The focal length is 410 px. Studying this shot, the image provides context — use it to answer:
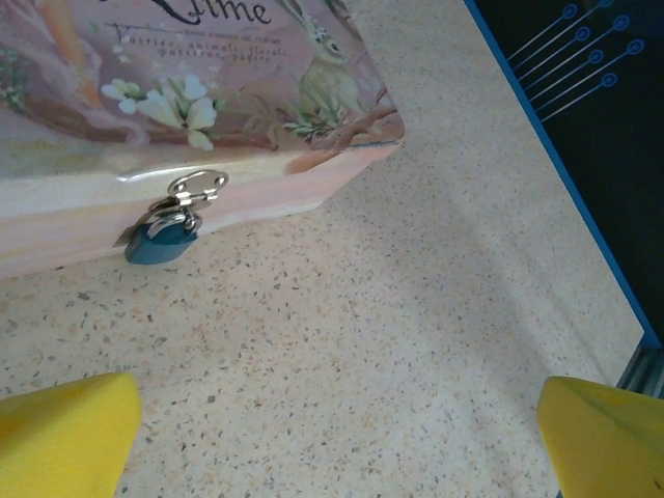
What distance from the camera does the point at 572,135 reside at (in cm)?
58.7

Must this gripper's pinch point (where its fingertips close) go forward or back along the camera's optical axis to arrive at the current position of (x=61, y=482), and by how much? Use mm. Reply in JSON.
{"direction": "back", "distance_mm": 23}

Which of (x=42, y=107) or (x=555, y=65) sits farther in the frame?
(x=555, y=65)

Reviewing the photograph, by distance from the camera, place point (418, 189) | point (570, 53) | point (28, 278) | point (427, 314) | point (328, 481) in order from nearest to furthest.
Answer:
point (28, 278) < point (328, 481) < point (427, 314) < point (418, 189) < point (570, 53)

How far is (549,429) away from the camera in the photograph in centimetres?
8.9

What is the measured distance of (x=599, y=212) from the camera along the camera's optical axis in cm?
58.5

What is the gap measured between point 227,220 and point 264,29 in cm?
9.4

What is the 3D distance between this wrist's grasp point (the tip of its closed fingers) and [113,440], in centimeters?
4.9

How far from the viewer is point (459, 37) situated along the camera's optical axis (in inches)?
20.74

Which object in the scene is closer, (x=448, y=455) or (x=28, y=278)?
(x=28, y=278)

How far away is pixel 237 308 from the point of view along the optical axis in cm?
21.7

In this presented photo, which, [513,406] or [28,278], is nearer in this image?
[28,278]

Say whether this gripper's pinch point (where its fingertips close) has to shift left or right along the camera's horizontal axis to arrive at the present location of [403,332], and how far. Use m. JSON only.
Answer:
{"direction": "right", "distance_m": 0.048}

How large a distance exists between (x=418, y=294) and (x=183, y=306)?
0.172m

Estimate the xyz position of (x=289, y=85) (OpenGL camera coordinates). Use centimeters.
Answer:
(-1.8, 7.2, -17.7)

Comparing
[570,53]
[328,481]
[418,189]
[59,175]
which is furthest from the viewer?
[570,53]

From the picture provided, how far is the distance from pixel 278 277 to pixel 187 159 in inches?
4.53

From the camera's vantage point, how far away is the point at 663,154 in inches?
20.39

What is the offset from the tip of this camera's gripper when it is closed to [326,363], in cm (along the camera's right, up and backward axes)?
(-0.5, -3.3, -14.3)

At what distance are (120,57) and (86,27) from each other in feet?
0.043

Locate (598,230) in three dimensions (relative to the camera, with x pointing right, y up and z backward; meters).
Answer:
(0.385, 0.025, -0.578)

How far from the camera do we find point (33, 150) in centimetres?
10.9

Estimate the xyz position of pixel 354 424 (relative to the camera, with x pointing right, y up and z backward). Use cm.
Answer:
(1.3, -10.2, -23.2)

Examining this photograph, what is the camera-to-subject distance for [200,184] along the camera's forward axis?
14.6cm

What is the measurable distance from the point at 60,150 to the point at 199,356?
0.117 metres

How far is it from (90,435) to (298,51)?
17.4 cm

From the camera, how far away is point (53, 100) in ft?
0.383
